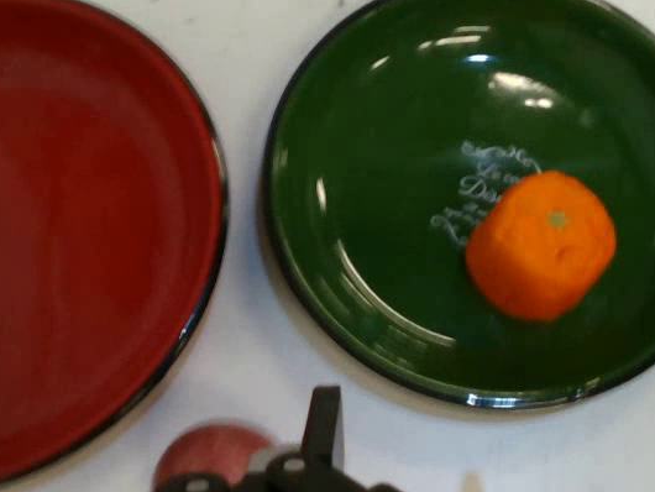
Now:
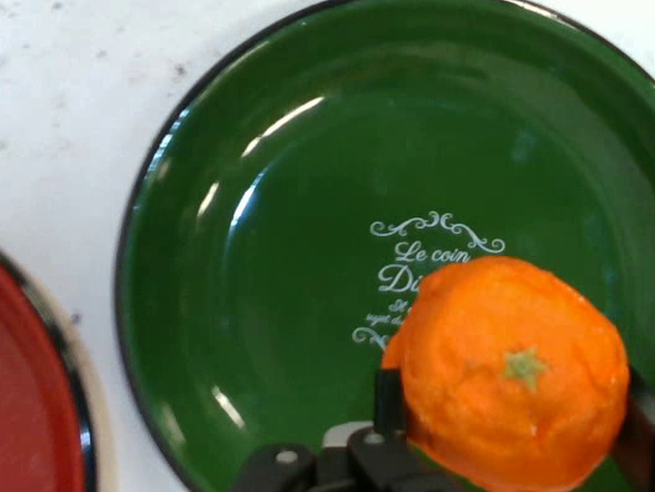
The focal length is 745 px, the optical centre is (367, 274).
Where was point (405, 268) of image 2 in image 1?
[482, 181]
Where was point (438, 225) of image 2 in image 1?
[513, 157]
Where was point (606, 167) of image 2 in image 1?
[648, 142]
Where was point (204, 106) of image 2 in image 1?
[364, 23]
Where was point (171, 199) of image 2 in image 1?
[320, 84]
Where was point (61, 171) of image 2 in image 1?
[232, 51]
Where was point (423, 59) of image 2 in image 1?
[529, 35]
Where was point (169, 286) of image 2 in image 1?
[304, 146]
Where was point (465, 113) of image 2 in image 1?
[550, 82]
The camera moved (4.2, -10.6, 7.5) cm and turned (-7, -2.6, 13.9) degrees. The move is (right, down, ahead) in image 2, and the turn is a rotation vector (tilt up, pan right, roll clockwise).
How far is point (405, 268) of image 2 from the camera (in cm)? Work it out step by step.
Same point in image 1: (482, 181)
Lens distortion: small
Corrected for the turn = (482, 181) rotated by (7, 2.6, -13.9) degrees = (482, 56)
Parallax in y = 56 - 268 = -212 px
Pixels from centre = 56 - 274 = -218 px
Depth = (focal length * move down - pixels from centre * move ahead) / parallax = (745 * (-10.6) - (-218) * 7.5) / (-212) = (-7897 - (-1635)) / (-212) = -6262 / (-212) = 29.5 cm
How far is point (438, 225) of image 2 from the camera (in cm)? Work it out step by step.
Same point in image 1: (513, 157)
Lens distortion: small
Corrected for the turn = (513, 157) rotated by (7, 2.6, -13.9) degrees = (508, 23)
Parallax in y = 23 - 225 = -202 px
Pixels from centre = 23 - 274 = -251 px
Depth = (focal length * move down - pixels from centre * move ahead) / parallax = (745 * (-10.6) - (-251) * 7.5) / (-202) = (-7897 - (-1882.5)) / (-202) = -6014.5 / (-202) = 29.8 cm
